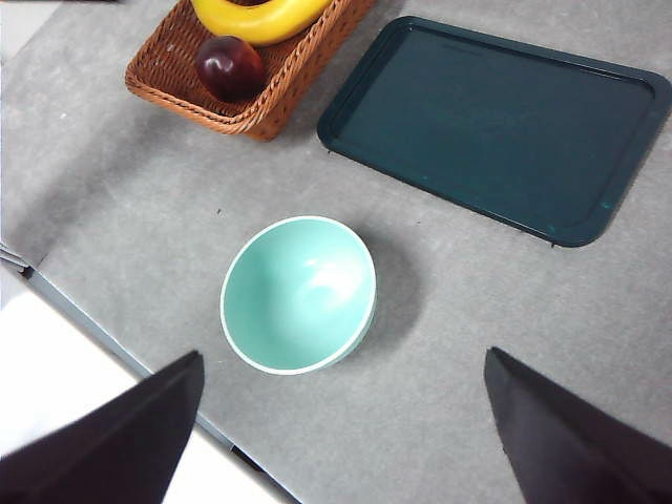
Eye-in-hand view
1. How far off is the dark tray at (494, 126) from whoever took this picture, in mm? Tell me briefly.
404mm.
2. need distance the spot at pixel (319, 151) to the basket at (158, 79)
(in mm) Tell me briefly.
Roughly 203mm.
3. Find out if the spot at pixel (424, 188) is farther than 630mm from the camera
Answer yes or no.
No.
4. What is the depth value of the teal bowl at (299, 295), in mm? Answer in a sentence.
Its depth is about 396mm.
5. What depth does the camera see the spot at pixel (319, 151) at, in mm? Tell me briefly.
About 455mm.
6. Between the dark tray at (494, 126) and the teal bowl at (299, 295), how far is it, in mm? Tell me briefly.
About 219mm apart.
7. Tell me the distance from the camera to the basket at (158, 79). (in mm) Tell me briefly.
508mm or so.
